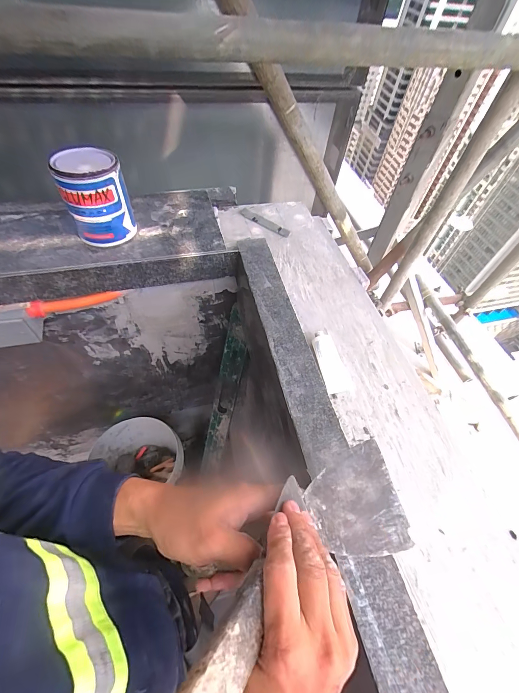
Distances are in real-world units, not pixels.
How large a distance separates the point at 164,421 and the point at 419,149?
4.218 feet

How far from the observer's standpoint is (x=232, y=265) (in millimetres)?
615

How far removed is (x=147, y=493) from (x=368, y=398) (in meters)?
0.32

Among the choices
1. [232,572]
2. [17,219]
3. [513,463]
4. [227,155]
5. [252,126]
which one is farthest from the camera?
[513,463]

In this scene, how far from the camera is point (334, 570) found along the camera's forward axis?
0.733ft

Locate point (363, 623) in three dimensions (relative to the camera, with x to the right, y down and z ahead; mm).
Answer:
(97, 259, 286)

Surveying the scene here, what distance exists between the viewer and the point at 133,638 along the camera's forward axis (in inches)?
9.67

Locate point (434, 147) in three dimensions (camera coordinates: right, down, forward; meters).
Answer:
(0.549, -0.626, 0.963)

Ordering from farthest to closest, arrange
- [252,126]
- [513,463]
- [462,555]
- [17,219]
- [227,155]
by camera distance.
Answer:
[513,463] → [227,155] → [252,126] → [17,219] → [462,555]

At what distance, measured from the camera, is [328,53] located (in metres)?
0.49

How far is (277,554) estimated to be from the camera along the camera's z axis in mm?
212

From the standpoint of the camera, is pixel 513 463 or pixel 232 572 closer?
pixel 232 572

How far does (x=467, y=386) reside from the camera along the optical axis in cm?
145.1

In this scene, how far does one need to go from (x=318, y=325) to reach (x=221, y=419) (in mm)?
501

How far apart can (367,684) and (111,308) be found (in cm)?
100.8

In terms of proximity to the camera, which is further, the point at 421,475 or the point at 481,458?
the point at 481,458

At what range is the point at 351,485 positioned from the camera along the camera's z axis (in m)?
0.28

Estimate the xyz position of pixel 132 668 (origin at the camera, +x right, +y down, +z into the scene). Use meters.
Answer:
(-0.094, 0.238, 0.227)

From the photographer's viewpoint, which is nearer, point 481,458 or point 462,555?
point 462,555

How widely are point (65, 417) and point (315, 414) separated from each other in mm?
901

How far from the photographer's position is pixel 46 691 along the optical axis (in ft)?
0.57

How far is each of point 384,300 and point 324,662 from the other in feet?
3.78

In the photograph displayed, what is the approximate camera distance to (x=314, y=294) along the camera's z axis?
559 mm
